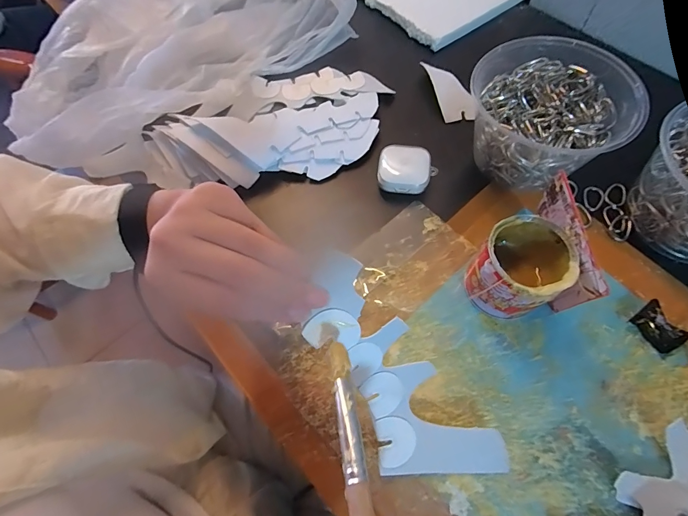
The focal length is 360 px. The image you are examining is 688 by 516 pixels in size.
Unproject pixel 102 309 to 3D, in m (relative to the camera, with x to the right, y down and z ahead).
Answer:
(-0.803, 0.172, 1.212)

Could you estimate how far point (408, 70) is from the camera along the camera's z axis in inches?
18.67

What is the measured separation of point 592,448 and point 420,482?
0.133 meters

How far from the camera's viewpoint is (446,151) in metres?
0.426

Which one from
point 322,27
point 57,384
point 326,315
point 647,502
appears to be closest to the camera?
point 326,315

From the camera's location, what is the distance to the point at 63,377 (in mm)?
300

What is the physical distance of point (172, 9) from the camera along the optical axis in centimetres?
44.1

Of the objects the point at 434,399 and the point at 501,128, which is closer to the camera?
the point at 434,399

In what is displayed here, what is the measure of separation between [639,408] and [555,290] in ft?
0.421

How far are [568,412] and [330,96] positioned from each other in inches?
15.95

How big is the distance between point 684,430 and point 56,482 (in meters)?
0.427

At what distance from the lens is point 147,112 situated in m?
0.380

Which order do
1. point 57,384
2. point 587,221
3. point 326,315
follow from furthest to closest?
point 587,221 > point 57,384 > point 326,315

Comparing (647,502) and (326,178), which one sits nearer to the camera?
(647,502)

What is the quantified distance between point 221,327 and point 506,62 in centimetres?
37.8

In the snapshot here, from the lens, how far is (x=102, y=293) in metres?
1.215

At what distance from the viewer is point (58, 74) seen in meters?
0.425

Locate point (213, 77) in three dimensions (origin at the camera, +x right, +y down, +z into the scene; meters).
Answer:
(-0.150, -0.208, 0.419)

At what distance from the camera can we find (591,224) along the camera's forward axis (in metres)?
0.360

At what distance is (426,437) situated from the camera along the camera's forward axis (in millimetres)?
265

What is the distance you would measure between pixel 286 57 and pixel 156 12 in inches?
6.39

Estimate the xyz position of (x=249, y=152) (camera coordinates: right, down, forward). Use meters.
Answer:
(-0.099, -0.110, 0.380)

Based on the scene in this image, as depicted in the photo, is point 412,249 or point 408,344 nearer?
point 408,344
